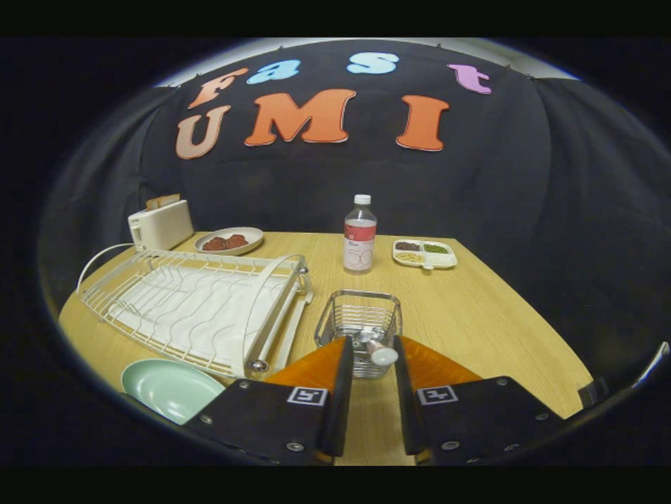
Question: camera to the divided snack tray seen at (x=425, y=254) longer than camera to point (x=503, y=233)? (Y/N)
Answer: N

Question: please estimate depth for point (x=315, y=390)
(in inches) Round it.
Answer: 3

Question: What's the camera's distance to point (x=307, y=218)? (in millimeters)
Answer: 729

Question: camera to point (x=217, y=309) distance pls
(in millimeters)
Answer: 335

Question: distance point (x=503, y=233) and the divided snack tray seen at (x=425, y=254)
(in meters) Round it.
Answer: 0.41

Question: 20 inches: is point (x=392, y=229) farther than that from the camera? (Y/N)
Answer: Y

